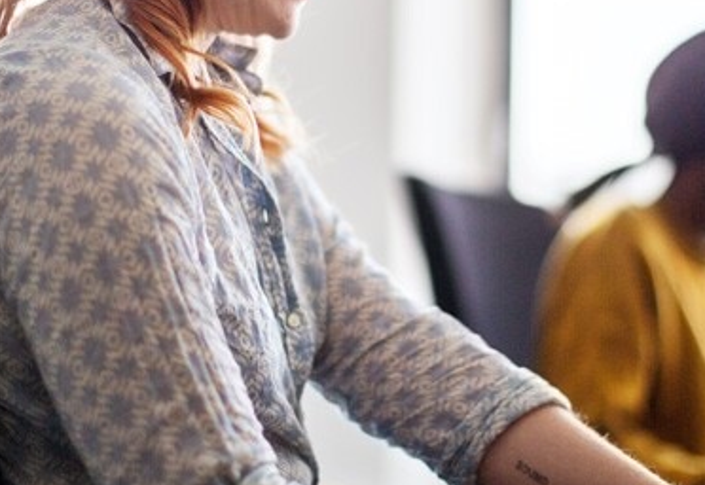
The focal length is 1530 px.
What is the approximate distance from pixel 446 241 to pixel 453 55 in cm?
141

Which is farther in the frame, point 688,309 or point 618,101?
point 618,101

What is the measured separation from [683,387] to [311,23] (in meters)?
1.23

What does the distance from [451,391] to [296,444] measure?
16 cm

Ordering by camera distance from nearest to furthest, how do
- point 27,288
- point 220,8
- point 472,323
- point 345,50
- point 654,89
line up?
1. point 27,288
2. point 220,8
3. point 472,323
4. point 654,89
5. point 345,50

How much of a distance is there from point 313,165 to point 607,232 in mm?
1096

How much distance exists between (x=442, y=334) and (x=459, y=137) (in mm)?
1986

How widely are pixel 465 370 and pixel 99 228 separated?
44 centimetres

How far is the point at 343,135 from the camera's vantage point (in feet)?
9.46

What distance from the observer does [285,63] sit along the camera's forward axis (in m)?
2.91

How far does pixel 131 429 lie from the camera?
75 centimetres

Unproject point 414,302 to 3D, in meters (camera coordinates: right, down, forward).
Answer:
(0.05, 0.05, 1.20)

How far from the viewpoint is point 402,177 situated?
5.87 feet

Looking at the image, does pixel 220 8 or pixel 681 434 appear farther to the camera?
pixel 681 434

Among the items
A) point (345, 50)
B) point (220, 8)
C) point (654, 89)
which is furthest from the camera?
point (345, 50)

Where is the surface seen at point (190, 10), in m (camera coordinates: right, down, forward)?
(-0.11, -0.16, 1.06)

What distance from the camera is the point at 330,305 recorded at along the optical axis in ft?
3.86

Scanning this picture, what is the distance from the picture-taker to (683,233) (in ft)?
6.95

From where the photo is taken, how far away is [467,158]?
315cm

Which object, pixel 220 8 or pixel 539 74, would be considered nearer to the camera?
pixel 220 8

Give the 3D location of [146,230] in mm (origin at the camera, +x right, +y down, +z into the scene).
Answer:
(-105, -6, 778)

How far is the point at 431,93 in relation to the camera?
302 cm

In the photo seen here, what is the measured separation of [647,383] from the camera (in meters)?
1.86
